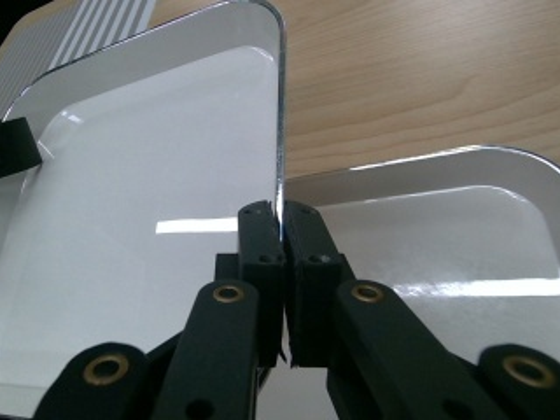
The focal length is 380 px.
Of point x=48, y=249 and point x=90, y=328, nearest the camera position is point x=90, y=328.
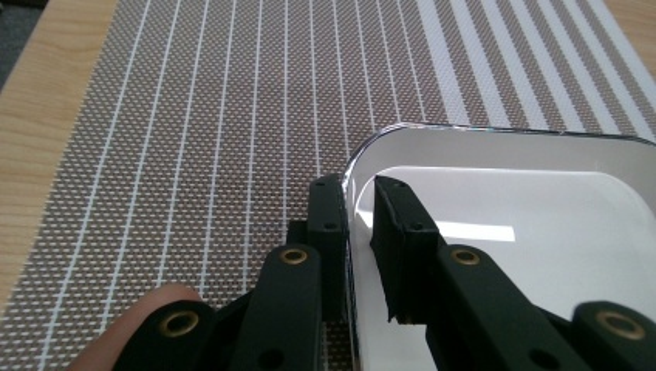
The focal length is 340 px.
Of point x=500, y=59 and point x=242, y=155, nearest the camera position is point x=242, y=155.
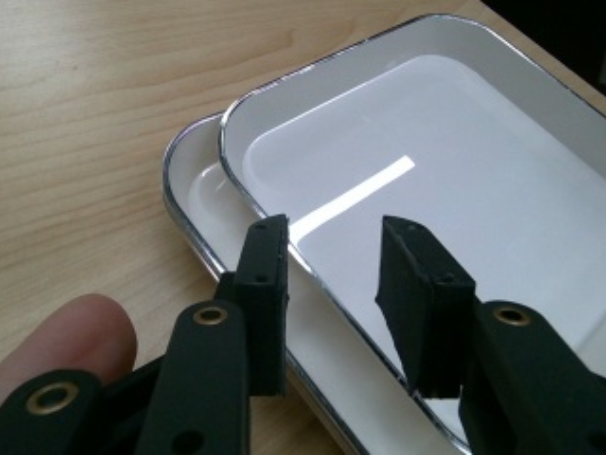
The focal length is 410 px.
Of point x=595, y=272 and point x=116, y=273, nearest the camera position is point x=116, y=273.
